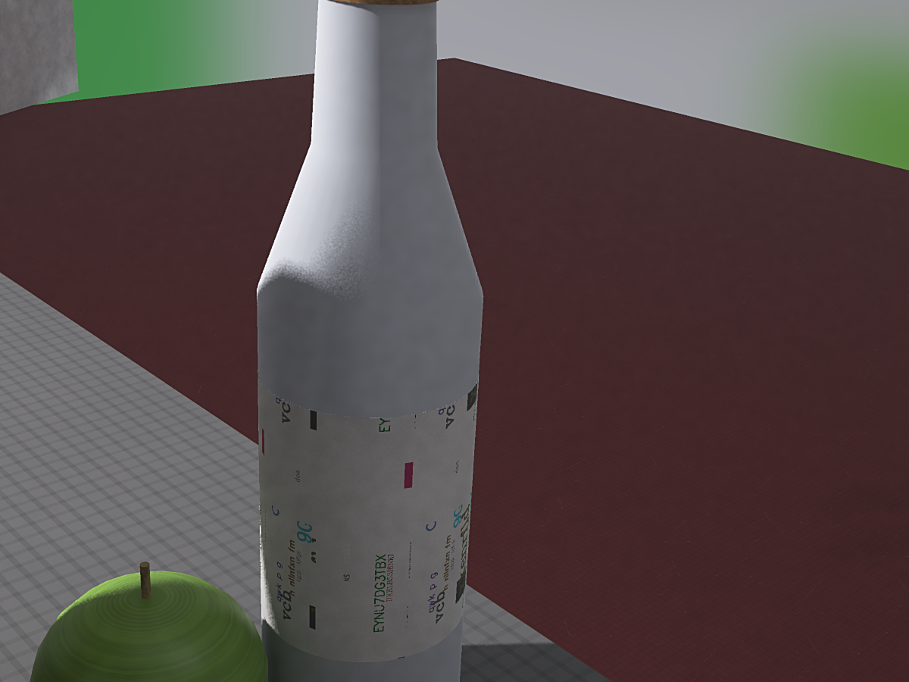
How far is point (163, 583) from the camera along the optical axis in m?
0.34

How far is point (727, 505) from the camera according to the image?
2272mm

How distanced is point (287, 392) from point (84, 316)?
2770mm

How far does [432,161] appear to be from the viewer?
12.13 inches

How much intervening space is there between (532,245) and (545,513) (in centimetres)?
151.5

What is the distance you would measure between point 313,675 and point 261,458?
0.207 feet

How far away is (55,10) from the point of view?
498.7 centimetres

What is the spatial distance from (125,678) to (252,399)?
90.39 inches

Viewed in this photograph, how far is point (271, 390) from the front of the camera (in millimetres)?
321

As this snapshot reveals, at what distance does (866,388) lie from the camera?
2789 millimetres

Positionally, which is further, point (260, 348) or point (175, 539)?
point (175, 539)

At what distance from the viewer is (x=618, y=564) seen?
2.07 meters

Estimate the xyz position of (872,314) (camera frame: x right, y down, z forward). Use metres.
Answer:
(1.089, -0.068, 3.223)

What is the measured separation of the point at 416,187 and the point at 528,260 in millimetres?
3200

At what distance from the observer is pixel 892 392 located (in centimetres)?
277.3

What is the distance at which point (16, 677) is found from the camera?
1.273 feet

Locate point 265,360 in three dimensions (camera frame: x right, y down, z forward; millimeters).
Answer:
(-49, 5, 321)

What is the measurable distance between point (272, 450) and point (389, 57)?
10.8 cm

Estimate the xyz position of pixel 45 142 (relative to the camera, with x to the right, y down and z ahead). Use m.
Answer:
(-1.462, -0.707, 4.415)

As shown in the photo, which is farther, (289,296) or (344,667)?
(344,667)

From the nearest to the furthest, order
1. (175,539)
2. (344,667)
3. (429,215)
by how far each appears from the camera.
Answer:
1. (429,215)
2. (344,667)
3. (175,539)

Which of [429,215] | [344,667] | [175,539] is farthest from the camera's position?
[175,539]

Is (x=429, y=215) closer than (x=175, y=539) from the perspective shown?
Yes
